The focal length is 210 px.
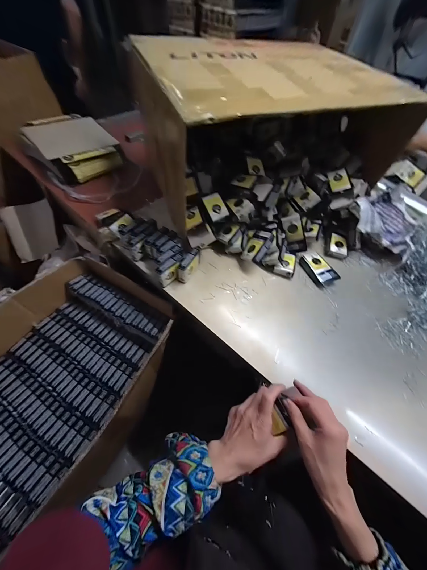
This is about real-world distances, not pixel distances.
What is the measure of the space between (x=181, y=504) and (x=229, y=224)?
21.12 inches

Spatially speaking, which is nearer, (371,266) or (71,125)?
(371,266)

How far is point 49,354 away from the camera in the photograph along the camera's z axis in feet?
1.883

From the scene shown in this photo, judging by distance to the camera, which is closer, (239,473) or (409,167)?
(239,473)

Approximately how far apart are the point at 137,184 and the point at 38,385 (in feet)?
2.199

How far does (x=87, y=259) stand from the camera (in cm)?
63.0

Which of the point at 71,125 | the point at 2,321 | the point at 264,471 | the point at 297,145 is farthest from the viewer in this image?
the point at 71,125

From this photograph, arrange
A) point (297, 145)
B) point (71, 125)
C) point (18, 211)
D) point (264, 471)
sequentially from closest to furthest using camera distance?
point (264, 471) → point (297, 145) → point (71, 125) → point (18, 211)

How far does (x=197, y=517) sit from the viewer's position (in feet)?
0.872

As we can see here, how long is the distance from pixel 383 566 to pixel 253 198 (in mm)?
601

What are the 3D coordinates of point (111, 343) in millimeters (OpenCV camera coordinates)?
(-283, 163, 590)

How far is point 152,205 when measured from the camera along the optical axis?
69.4 cm

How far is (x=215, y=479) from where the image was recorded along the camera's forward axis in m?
0.298

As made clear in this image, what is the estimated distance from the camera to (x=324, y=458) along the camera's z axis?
28.1 centimetres

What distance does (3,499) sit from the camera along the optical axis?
45.3 cm

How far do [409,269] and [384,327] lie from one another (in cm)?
18.4

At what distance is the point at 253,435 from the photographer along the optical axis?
31.7cm

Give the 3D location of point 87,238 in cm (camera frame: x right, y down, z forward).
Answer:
(-50.1, -18.4, 84.1)

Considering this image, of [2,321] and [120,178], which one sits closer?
[2,321]

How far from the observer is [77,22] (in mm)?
1038

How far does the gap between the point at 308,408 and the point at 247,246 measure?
14.71 inches

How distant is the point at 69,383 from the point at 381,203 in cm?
99.2

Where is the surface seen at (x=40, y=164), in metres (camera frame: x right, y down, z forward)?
(-0.601, -0.416, 0.735)
